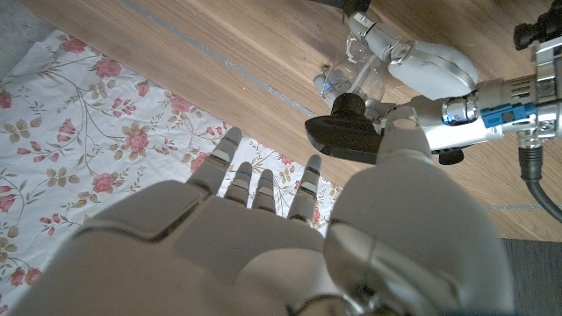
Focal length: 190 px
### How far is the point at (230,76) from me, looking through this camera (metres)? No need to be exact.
Its depth is about 0.43 metres.

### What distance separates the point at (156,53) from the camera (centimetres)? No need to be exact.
It's roughly 45 centimetres from the lens.

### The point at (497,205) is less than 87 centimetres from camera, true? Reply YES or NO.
YES.

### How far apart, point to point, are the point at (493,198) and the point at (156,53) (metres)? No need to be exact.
Best guess: 0.84 metres.

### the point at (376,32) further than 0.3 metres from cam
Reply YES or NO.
NO.

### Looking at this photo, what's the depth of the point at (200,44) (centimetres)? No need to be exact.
Depth: 38 centimetres.

